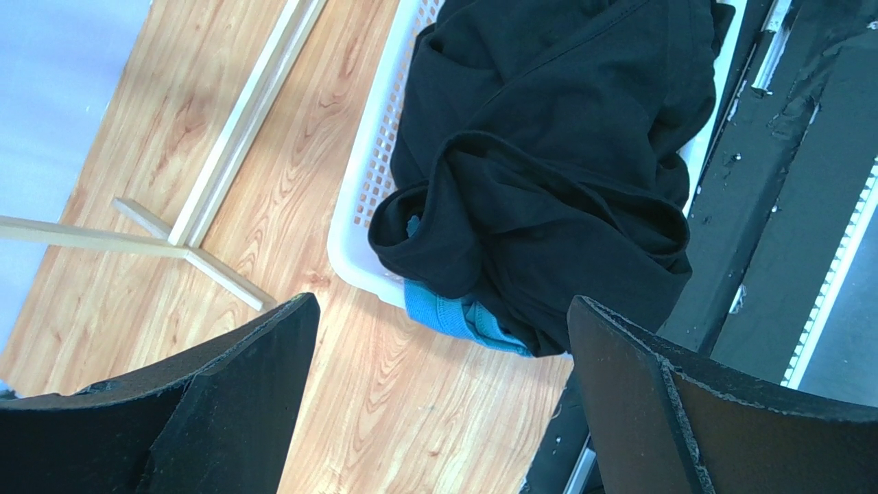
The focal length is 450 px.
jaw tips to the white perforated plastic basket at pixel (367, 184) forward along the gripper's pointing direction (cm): 22.1
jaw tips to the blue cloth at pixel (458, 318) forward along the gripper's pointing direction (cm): 8.8
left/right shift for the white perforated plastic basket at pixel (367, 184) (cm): 7.1 to the left
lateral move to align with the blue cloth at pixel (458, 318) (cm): 0.9 to the right
